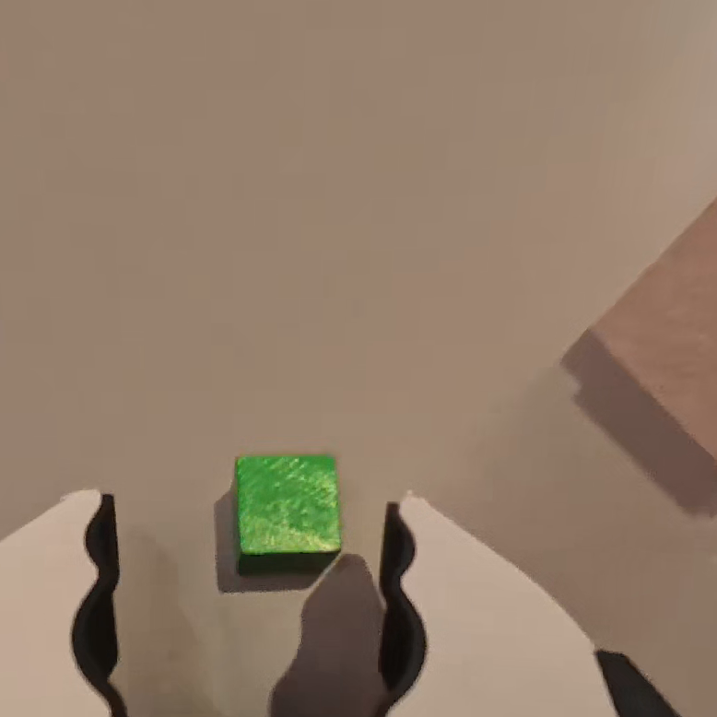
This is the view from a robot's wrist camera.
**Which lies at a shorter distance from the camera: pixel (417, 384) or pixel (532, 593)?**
Looking at pixel (417, 384) and pixel (532, 593), the camera sits closer to pixel (532, 593).

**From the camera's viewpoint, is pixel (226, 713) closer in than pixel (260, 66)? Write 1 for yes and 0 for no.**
1

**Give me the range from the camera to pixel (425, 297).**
The picture puts pixel (425, 297) at a depth of 19.5 cm.

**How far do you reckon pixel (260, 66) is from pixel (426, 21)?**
Pixel (260, 66) and pixel (426, 21) are 4.8 cm apart.

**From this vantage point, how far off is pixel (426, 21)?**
Looking through the camera, pixel (426, 21) is about 23.5 cm away.

